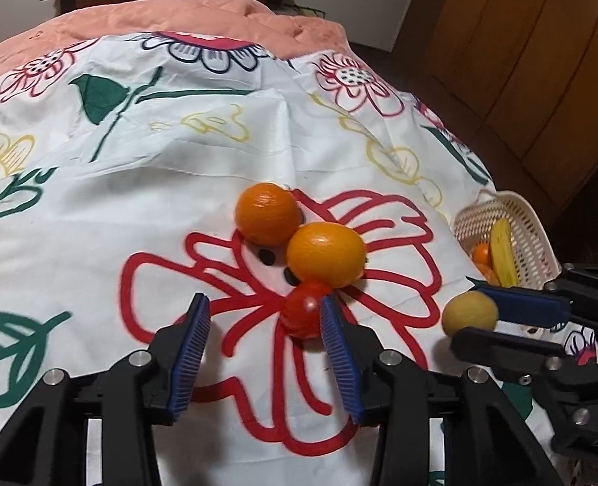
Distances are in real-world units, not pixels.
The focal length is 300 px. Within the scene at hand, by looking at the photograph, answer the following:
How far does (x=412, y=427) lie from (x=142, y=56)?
1.419ft

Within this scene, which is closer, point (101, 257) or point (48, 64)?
point (101, 257)

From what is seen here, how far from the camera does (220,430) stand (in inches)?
4.09

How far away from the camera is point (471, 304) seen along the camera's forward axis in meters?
0.118

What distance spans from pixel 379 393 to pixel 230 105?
0.238 metres

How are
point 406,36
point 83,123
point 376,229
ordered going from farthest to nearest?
point 406,36, point 83,123, point 376,229

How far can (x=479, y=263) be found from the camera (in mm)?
329

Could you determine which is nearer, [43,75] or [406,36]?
[43,75]

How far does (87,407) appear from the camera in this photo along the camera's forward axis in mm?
57

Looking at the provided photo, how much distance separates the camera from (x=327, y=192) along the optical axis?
0.216m

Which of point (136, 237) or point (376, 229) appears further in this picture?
point (376, 229)

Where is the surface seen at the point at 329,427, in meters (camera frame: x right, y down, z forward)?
(0.016, 0.085, 0.121)

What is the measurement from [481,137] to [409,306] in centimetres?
203.6

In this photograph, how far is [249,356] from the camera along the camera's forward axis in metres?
0.132

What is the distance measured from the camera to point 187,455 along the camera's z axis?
0.298 feet

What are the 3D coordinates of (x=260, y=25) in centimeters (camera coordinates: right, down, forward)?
(-8.0, -53.9, 60.3)

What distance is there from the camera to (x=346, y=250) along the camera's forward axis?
0.163 metres

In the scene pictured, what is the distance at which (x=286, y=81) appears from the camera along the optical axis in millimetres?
382

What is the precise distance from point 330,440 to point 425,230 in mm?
153

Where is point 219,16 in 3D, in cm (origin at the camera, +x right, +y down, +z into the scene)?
(-18.2, -56.7, 58.2)

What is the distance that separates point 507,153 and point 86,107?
203.7 centimetres

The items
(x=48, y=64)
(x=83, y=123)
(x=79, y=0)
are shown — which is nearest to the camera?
(x=83, y=123)

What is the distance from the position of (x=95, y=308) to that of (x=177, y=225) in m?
0.070
